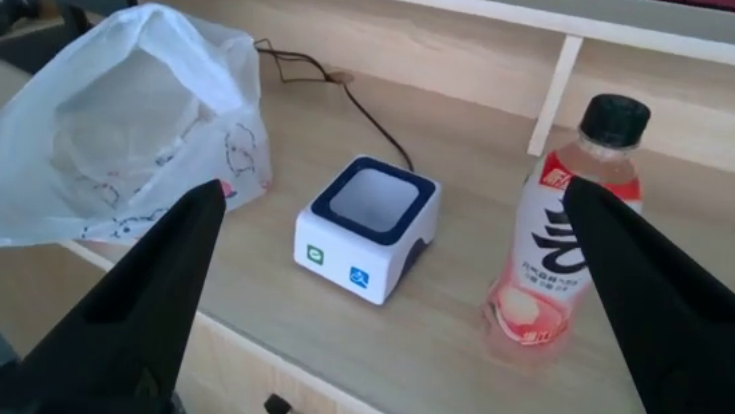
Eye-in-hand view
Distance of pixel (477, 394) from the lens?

33.3cm.

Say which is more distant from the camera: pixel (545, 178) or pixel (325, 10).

Pixel (325, 10).

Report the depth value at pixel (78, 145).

54.7cm.

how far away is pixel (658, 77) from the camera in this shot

55.2cm.

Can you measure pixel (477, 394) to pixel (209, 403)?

34.3cm.

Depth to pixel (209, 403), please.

51.9cm.

